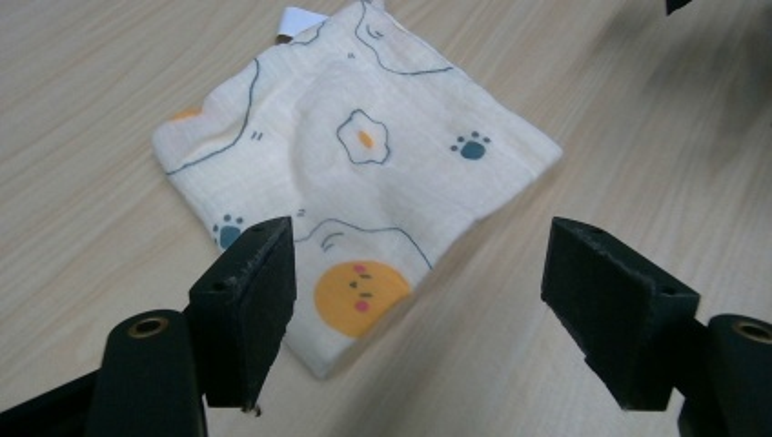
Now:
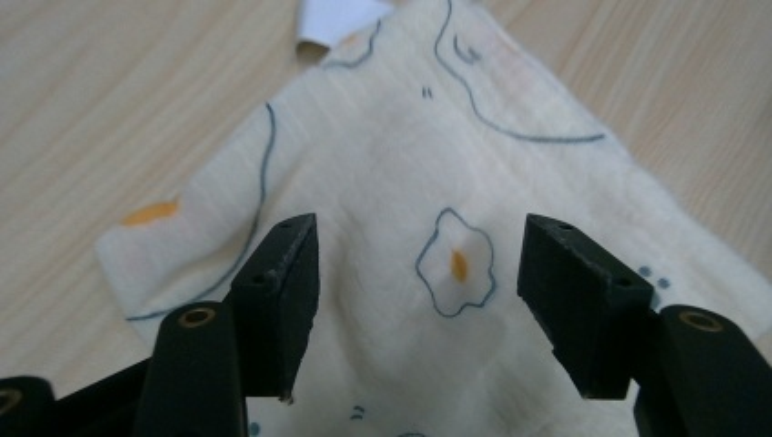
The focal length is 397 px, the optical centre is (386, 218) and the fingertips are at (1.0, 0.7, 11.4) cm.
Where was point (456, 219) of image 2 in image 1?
[364, 116]
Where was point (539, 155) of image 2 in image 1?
[415, 81]
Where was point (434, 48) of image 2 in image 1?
[355, 32]
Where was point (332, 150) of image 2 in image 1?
[292, 82]
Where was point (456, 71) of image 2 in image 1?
[368, 43]
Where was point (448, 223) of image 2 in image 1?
[359, 117]
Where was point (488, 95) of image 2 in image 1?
[387, 54]
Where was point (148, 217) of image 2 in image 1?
[184, 115]
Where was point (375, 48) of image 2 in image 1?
[320, 34]
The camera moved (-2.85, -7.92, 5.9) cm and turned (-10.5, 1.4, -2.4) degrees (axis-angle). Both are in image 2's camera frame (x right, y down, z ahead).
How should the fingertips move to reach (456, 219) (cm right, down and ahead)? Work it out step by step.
Same point in image 1: (364, 116)
Lens distortion: small
Without the rotation = (364, 116) rotated by (10.5, -1.4, 2.4) degrees = (359, 32)
Shift in y = 32 − 219 = -187 px
Pixels from centre = 32 − 218 = -186 px
Depth = (focal length × move down − pixels from centre × move ahead) ÷ shift = (397 × (-7.92) − (-186) × 5.9) ÷ (-187) = (-3144.24 − (-1097.4)) ÷ (-187) = -2046.84 ÷ (-187) = 10.9 cm
Right of the camera = (x − centre x) × depth ÷ focal length = (456 − 386) × 10.9 ÷ 397 = 1.9 cm
Down from the camera = (y − centre y) × depth ÷ focal length = (219 − 218) × 10.9 ÷ 397 = 0.0 cm
Offset = (right, down, depth) − fingertips = (1.9, 0.0, 10.9) − (1.0, 0.7, 11.4) = (0.9, -0.7, -0.5) cm
Between the fingers? yes
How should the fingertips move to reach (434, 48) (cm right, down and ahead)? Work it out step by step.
Same point in image 1: (355, 32)
Lens distortion: small
Without the rotation = (355, 32) rotated by (10.5, -1.4, 2.4) degrees = (351, -68)
Shift in y = -68 − 48 = -116 px
Pixels from centre = -68 − 218 = -286 px
Depth = (focal length × move down − pixels from centre × move ahead) ÷ shift = (397 × (-7.92) − (-286) × 5.9) ÷ (-116) = (-3144.24 − (-1687.4)) ÷ (-116) = -1456.84 ÷ (-116) = 12.6 cm
Right of the camera = (x − centre x) × depth ÷ focal length = (434 − 386) × 12.6 ÷ 397 = 1.5 cm
Down from the camera = (y − centre y) × depth ÷ focal length = (48 − 218) × 12.6 ÷ 397 = -5.4 cm
Offset = (right, down, depth) − fingertips = (1.5, -5.4, 12.6) − (1.0, 0.7, 11.4) = (0.5, -6.1, 1.2) cm
Between the fingers? no
